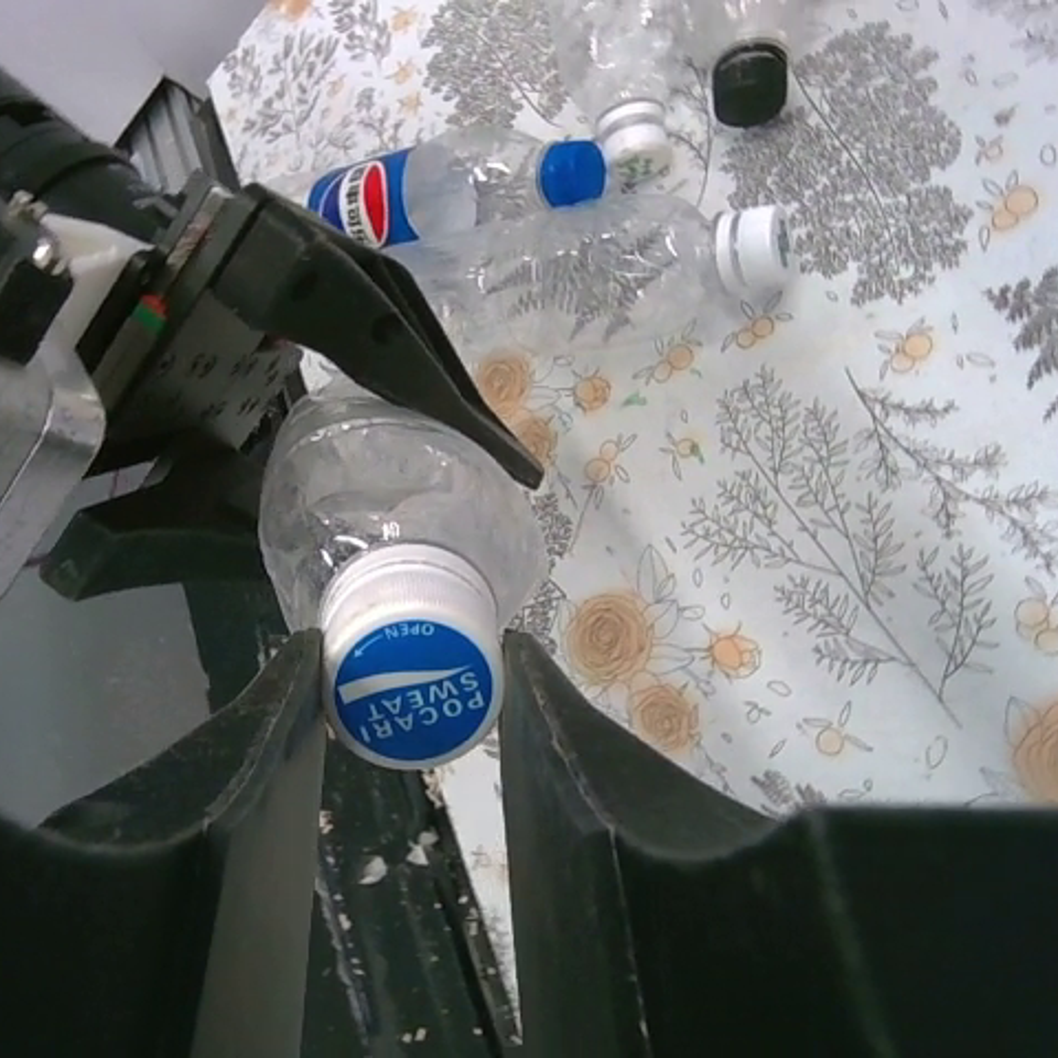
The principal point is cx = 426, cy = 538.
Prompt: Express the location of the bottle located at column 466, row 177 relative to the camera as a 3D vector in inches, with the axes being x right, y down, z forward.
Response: [0.8, -7.0, 16.7]

